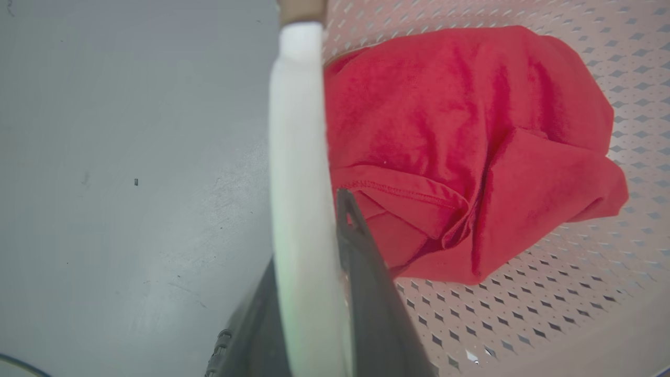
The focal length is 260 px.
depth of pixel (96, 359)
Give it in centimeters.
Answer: 28.8 cm
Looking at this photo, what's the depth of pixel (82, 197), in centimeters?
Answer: 35.3 cm
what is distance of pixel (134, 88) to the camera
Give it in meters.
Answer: 0.389 m
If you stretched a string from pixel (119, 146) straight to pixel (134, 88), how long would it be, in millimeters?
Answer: 95 mm
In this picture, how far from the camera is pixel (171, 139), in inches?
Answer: 15.3 in
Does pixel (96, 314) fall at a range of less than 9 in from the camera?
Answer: no
